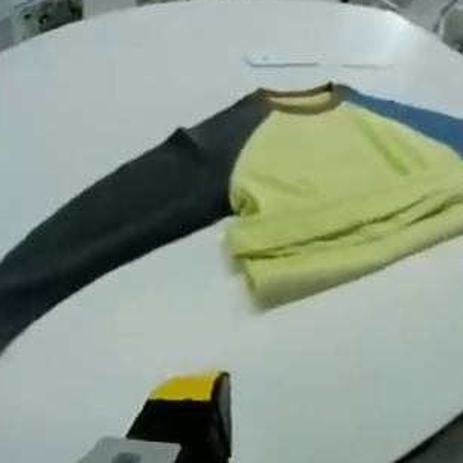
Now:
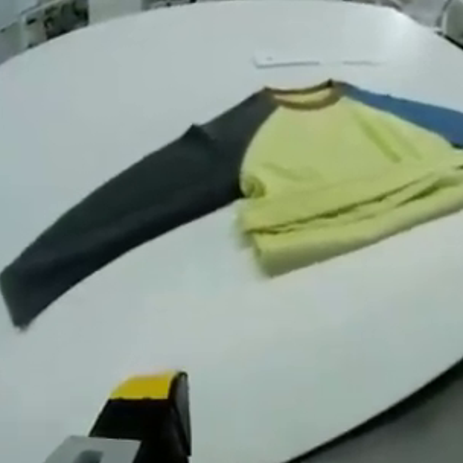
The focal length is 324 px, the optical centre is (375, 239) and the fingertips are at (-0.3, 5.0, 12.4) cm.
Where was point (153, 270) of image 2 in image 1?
[132, 296]
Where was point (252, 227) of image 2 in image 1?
[243, 250]
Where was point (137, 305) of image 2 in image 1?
[113, 340]
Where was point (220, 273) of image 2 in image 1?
[207, 303]
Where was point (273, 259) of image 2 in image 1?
[267, 288]
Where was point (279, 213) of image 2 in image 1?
[274, 234]
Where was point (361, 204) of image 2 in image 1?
[366, 224]
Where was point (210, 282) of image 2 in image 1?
[195, 315]
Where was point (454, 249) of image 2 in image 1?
out of view
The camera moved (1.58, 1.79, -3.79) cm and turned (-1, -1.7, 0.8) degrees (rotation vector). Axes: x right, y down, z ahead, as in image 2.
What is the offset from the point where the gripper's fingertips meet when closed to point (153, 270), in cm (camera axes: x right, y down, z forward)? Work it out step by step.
Match in image 1: (132, 296)
Lens distortion: too large to triangulate
Depth by eye ≈ 24.5 cm
Right of the camera ≈ -20.5 cm
Down from the camera ≈ 2.8 cm
From the fingertips = (right, down, depth) - fingertips = (-20.5, 2.8, 24.5) - (-0.3, 5.0, 12.4) = (-20.2, -2.2, 12.1) cm
Between the fingers? no
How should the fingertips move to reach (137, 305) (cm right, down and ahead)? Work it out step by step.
Match in image 1: (113, 340)
Lens distortion: too large to triangulate
Depth by eye ≈ 22.1 cm
Right of the camera ≈ -20.7 cm
Down from the camera ≈ 5.7 cm
From the fingertips = (right, down, depth) - fingertips = (-20.7, 5.7, 22.1) - (-0.3, 5.0, 12.4) = (-20.4, 0.7, 9.7) cm
Between the fingers? no
